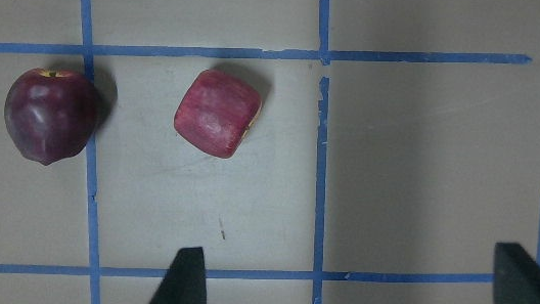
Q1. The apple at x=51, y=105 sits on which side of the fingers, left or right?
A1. left

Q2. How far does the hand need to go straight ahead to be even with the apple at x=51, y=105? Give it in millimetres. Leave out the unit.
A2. 265

